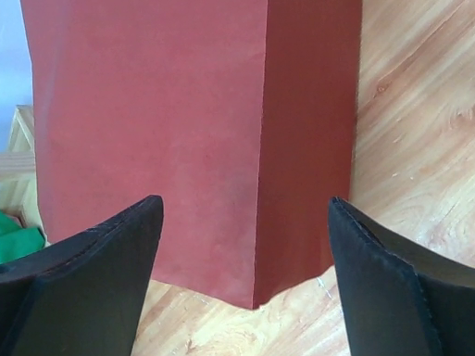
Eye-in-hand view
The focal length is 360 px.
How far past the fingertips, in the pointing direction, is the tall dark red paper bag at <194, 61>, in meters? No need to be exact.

0.10 meters along the approach axis.

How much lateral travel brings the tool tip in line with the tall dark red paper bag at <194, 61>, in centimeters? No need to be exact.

3 centimeters to the left or so.

